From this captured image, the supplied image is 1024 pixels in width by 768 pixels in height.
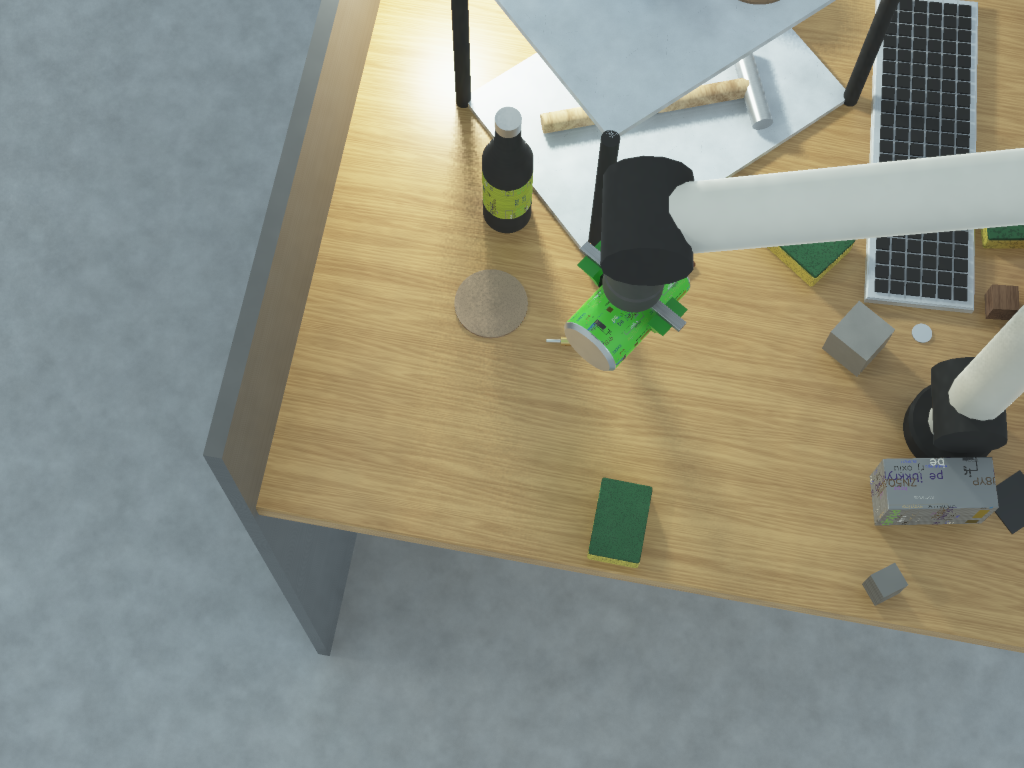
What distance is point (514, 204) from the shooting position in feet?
6.217

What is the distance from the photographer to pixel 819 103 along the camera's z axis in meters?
2.022

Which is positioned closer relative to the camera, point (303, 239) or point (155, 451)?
point (303, 239)

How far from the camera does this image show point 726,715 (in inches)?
104.37

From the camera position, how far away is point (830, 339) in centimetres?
188.4

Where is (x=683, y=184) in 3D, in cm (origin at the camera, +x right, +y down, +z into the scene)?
(14.7, -17.1, 137.1)

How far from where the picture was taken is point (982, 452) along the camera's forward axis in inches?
72.43

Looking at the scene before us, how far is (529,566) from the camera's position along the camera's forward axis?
273.4 centimetres

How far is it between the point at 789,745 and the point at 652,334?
1009 mm

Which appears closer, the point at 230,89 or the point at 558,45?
the point at 558,45

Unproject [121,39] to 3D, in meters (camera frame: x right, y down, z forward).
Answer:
(-0.751, -0.662, 3.079)

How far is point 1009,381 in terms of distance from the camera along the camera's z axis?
1639 millimetres

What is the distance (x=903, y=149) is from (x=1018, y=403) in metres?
0.348

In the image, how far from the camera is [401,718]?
2645mm

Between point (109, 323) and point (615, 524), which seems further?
point (109, 323)

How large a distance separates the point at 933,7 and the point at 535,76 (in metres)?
0.523

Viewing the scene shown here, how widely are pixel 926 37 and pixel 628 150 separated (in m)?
0.418
